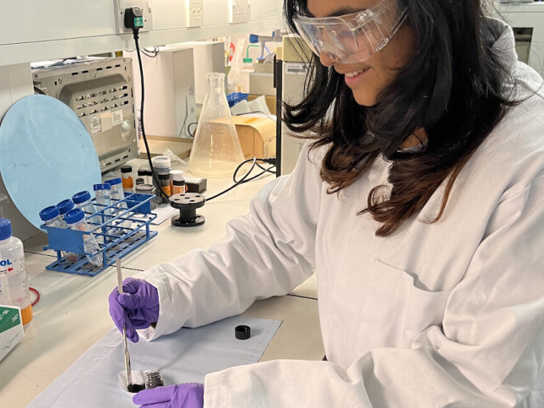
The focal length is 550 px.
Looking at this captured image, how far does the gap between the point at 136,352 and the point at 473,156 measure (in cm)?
68

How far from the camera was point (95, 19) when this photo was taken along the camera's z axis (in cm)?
147

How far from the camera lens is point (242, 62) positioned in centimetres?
409

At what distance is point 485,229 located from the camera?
75cm

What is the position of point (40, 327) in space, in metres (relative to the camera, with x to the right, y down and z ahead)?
(-0.45, 0.24, 1.08)

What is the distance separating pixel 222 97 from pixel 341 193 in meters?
1.15

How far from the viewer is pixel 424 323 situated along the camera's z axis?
82cm

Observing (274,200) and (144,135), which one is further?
(144,135)

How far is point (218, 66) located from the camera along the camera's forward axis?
2.70 m

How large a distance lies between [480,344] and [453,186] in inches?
9.0

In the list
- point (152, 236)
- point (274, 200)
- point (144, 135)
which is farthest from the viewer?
point (144, 135)

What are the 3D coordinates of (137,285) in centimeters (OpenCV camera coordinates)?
(-26, 16, 108)

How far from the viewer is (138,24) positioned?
1586 millimetres

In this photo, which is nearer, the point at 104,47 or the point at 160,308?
the point at 160,308

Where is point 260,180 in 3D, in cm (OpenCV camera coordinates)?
(-4, -9, 200)

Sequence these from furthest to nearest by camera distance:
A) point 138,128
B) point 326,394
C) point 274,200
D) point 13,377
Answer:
point 138,128 → point 274,200 → point 13,377 → point 326,394

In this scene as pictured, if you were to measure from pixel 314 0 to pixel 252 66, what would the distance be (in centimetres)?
313

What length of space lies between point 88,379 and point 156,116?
1620mm

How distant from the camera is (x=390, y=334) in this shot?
87cm

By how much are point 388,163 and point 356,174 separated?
0.06 metres

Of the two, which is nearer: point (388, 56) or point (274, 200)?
point (388, 56)

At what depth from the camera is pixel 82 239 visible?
1259mm

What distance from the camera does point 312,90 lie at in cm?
110
